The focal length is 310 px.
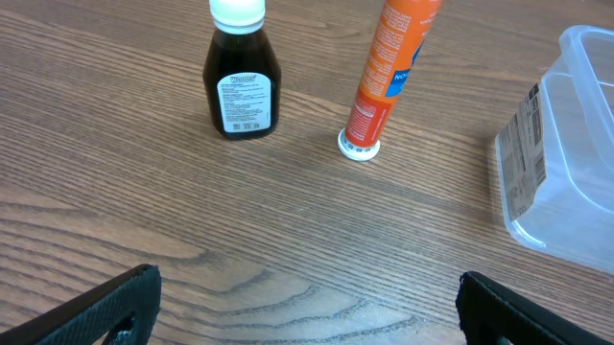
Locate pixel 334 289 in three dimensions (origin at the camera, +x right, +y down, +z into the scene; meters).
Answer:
(0.016, 0.072, 0.191)

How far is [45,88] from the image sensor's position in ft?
0.837

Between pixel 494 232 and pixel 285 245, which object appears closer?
pixel 285 245

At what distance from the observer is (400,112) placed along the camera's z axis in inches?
11.18

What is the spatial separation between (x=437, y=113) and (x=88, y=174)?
0.950 ft

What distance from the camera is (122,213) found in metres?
0.203

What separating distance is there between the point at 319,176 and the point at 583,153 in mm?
156

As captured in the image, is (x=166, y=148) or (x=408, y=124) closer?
(x=166, y=148)

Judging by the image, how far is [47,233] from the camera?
19.1cm

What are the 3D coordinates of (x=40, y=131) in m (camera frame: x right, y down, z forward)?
(-0.201, -0.031, 0.231)

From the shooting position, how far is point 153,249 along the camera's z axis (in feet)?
0.631

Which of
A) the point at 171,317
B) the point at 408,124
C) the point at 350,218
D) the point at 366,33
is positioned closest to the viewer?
the point at 171,317

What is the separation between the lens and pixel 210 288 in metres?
0.183

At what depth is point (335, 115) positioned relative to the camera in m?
0.273

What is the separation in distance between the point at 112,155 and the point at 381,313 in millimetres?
215

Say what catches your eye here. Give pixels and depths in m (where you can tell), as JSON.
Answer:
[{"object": "white cap", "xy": [238, 12]}, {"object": "orange tube", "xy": [386, 71], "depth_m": 0.182}]

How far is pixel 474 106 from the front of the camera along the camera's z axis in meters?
0.300

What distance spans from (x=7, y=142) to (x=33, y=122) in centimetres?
2.2
